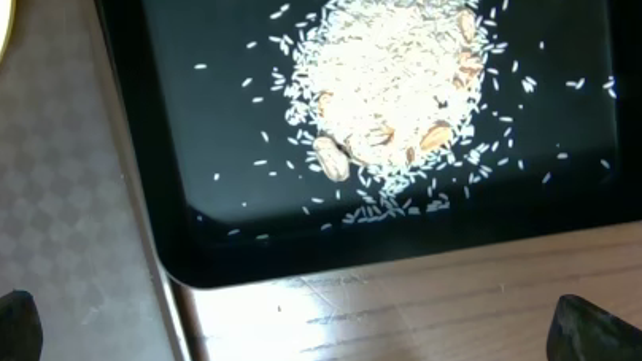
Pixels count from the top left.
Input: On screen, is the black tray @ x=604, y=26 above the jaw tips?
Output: yes
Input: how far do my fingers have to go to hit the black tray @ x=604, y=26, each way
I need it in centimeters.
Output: 17.1 right, then 1.7 up, then 21.2 forward
